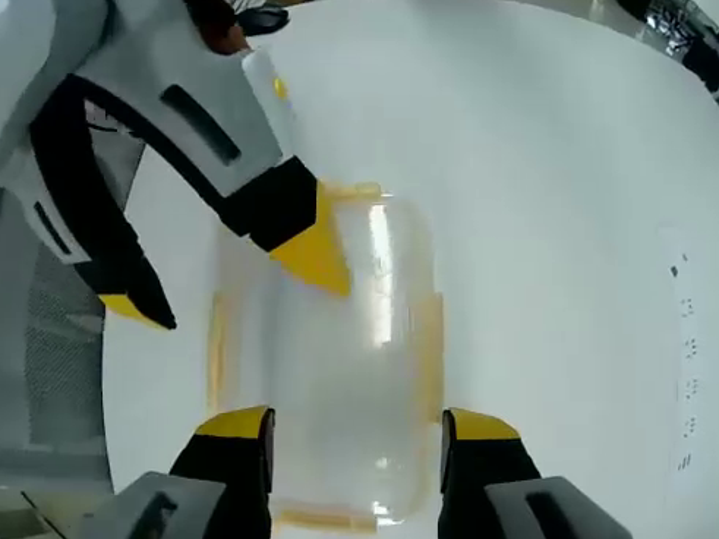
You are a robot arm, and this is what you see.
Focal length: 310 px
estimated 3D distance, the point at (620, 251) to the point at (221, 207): 29.7cm.
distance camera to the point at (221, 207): 7.2cm.
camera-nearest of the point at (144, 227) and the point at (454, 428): The point at (454, 428).
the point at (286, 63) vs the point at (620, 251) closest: The point at (620, 251).
